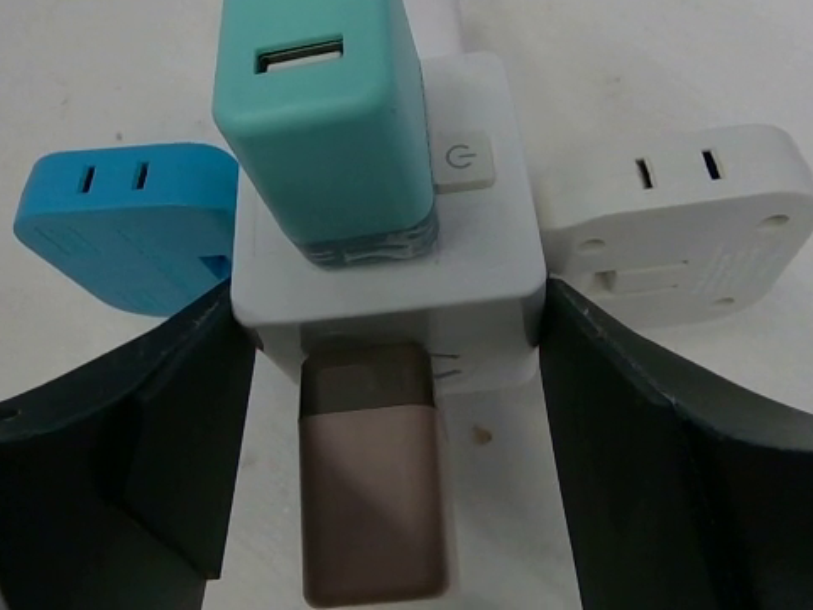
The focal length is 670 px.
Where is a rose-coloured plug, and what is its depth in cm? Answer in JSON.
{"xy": [374, 475], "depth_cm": 11.6}
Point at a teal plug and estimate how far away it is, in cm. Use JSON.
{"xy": [327, 87], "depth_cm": 8.8}
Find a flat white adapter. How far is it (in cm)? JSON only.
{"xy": [687, 222], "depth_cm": 13.2}
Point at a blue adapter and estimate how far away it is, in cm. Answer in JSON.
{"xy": [129, 222], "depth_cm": 14.4}
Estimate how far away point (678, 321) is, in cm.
17.7
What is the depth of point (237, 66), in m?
0.092
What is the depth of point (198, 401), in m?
0.106
